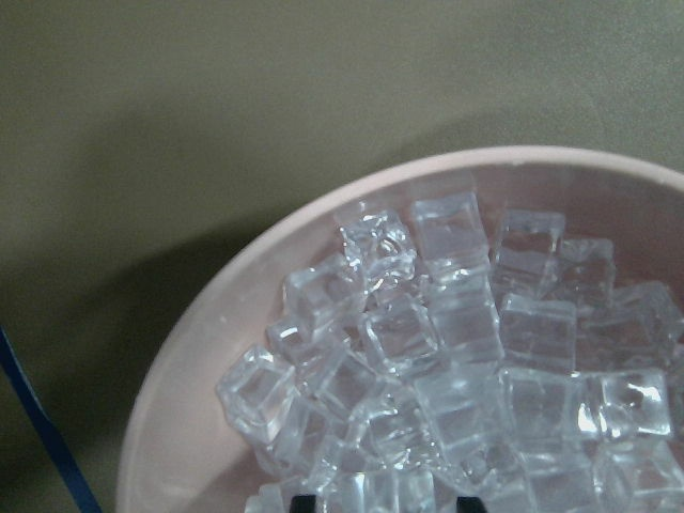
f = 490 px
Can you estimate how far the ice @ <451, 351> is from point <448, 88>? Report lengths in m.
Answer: About 0.106 metres.
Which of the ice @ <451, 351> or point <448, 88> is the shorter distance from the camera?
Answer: The ice @ <451, 351>.
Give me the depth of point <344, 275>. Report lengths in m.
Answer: About 0.167 metres.
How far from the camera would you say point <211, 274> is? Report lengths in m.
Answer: About 0.216 metres.
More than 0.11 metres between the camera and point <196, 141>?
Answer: Yes.
